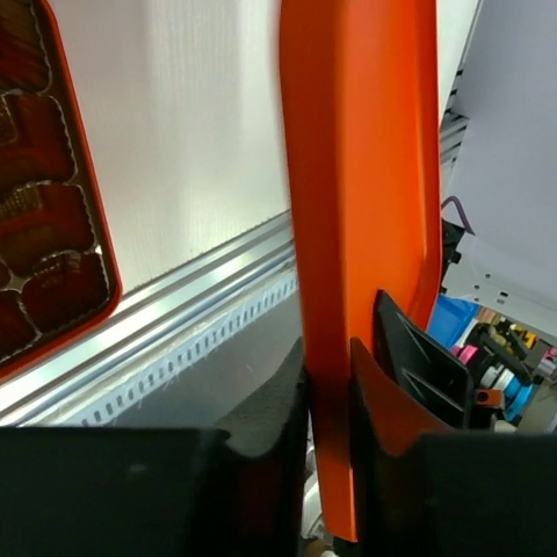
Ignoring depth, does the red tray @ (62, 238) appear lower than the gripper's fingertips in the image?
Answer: no
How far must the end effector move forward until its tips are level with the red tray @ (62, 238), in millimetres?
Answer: 96
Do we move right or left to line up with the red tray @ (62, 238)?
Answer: left
